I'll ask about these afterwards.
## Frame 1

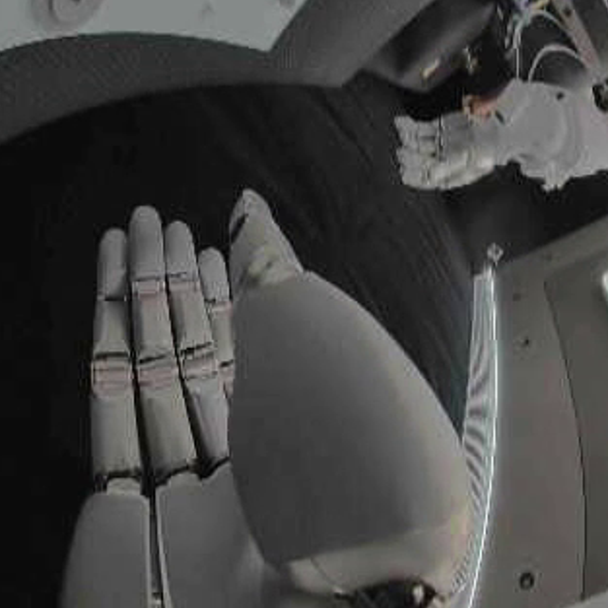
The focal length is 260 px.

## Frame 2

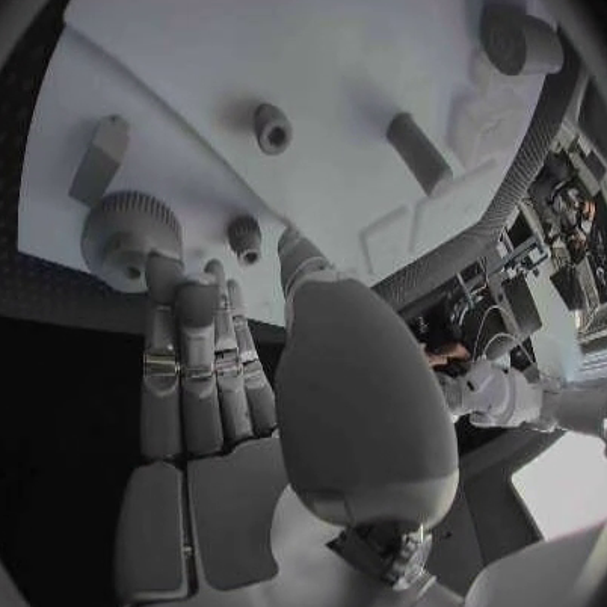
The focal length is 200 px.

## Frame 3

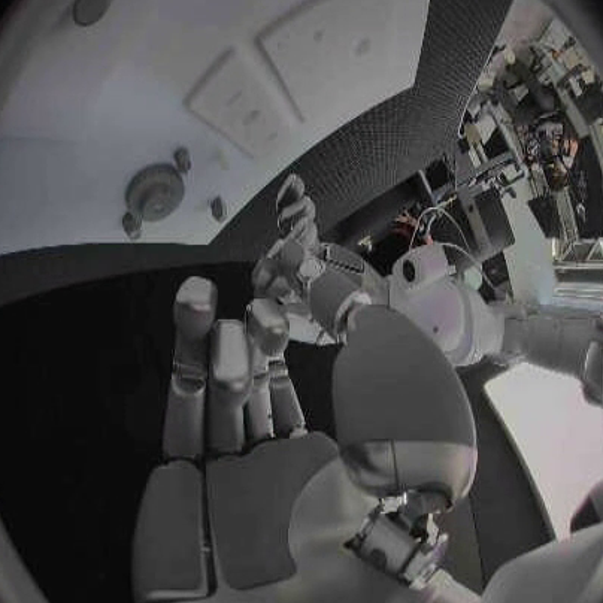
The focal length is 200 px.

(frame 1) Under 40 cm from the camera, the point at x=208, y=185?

no

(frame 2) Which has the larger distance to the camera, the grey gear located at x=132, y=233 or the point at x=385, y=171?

the point at x=385, y=171

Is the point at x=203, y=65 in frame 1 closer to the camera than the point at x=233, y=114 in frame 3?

no

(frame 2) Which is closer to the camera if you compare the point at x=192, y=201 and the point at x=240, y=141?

the point at x=240, y=141

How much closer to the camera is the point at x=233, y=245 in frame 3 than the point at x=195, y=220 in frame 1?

13.7 cm

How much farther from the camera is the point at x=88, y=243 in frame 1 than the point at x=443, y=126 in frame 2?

28.3 cm

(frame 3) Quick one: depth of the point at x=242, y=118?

15.9 cm

